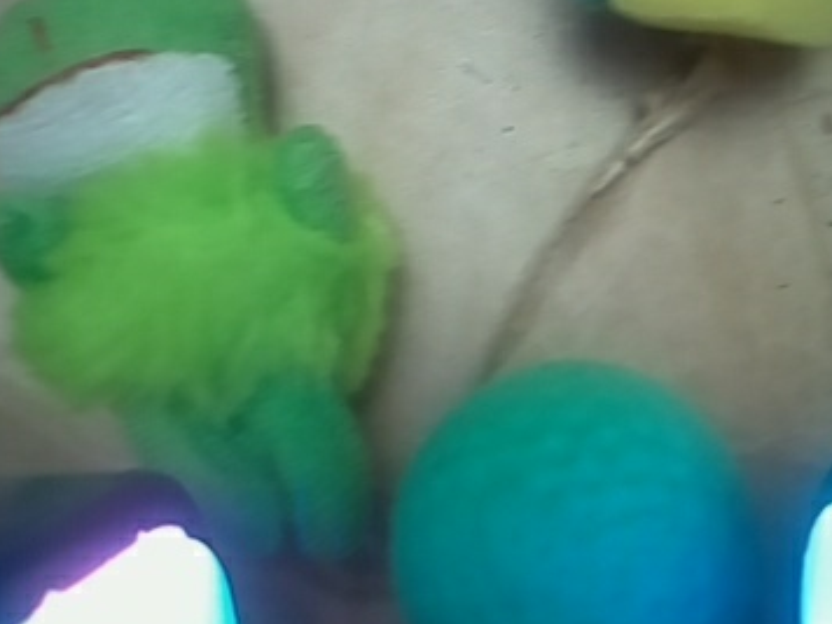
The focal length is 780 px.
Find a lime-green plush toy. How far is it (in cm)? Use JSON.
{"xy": [197, 260], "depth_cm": 9.2}
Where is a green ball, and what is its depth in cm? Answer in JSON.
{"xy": [587, 622], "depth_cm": 8.5}
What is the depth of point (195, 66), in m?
0.095
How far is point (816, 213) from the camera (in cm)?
11.7
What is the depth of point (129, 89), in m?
0.090
